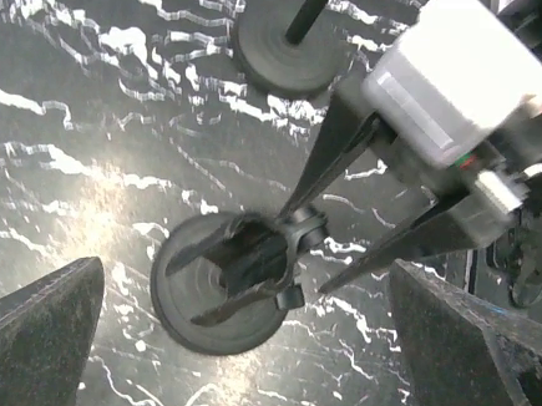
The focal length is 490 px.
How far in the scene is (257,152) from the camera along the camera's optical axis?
0.441 meters

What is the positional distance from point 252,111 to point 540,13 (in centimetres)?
27.4

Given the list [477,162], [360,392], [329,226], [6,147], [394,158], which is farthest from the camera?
[329,226]

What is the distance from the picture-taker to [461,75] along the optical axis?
146 mm

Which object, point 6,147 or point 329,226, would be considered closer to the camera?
point 6,147

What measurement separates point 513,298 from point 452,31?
1.364 ft

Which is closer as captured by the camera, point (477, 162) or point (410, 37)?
point (410, 37)

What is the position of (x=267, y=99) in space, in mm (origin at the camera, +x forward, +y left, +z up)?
(460, 4, 97)

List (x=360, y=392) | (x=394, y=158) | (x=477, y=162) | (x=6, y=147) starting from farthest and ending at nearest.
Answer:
(x=360, y=392) > (x=6, y=147) > (x=394, y=158) > (x=477, y=162)

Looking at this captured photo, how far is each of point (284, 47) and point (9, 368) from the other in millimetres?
416

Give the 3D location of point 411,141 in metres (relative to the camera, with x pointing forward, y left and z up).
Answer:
(0.165, -0.047, 0.021)

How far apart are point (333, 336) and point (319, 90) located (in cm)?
23.1

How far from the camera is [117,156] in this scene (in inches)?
15.57

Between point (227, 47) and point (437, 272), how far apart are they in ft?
0.962

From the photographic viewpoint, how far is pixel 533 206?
0.508 m

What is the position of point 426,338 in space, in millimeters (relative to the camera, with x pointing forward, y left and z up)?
(120, -38, -33)

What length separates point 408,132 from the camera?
16.4 centimetres

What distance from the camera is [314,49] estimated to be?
0.474 m

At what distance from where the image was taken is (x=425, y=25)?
0.491ft

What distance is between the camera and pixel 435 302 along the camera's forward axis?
0.115 m

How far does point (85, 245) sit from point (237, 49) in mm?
225

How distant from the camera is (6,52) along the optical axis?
1.272ft

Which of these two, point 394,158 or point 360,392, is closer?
point 394,158
